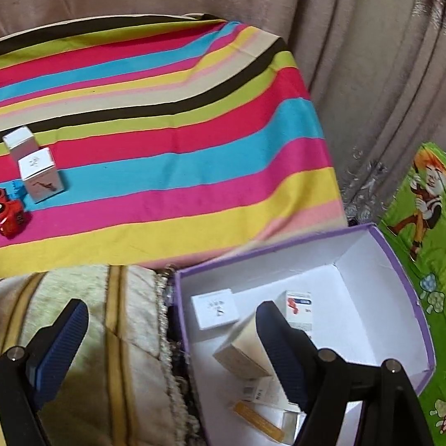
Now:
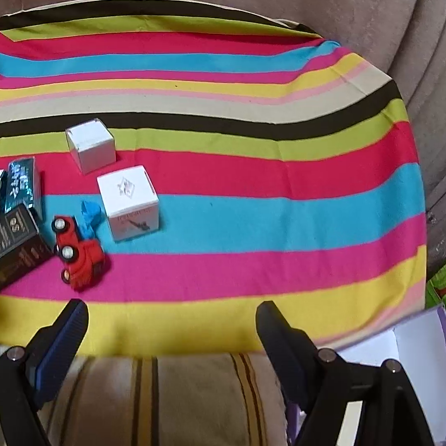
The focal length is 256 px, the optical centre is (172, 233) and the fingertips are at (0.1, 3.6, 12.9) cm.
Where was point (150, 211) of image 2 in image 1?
[49, 173]
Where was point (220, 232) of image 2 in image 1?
[110, 185]
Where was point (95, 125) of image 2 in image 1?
[22, 129]
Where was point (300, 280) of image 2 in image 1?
[180, 208]
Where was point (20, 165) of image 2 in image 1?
out of view
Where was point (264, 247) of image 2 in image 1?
[146, 189]
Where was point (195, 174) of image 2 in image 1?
[96, 150]
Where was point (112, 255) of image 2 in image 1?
[33, 212]
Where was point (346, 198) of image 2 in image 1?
[232, 143]
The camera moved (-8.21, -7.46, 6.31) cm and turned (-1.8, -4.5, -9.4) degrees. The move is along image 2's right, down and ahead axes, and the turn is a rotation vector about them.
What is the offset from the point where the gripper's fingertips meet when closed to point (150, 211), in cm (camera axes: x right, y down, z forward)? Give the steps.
Match in image 1: (49, 173)
Lens distortion: too large to triangulate
Depth ≈ 19.3 cm
Right of the camera = (x - centre x) × depth / focal length = (150 - 172) × 19.3 / 256 = -1.7 cm
Down from the camera = (y - centre y) × depth / focal length = (211 - 233) × 19.3 / 256 = -1.7 cm
From the fingertips = (right, down, depth) - fingertips = (-1.7, -1.7, 19.3) - (0.1, 3.6, 12.9) = (-1.8, -5.3, 6.4) cm
Between the fingers? no
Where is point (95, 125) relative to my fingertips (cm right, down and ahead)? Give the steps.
Match in image 1: (22, 129)
Lens distortion: too large to triangulate
Depth ≈ 24.4 cm
Right of the camera ≈ -8.2 cm
Down from the camera ≈ -11.4 cm
From the fingertips = (right, down, depth) - fingertips = (-8.2, -11.4, 24.4) - (0.1, 3.6, 12.9) = (-8.3, -15.0, 11.5) cm
Between the fingers? no
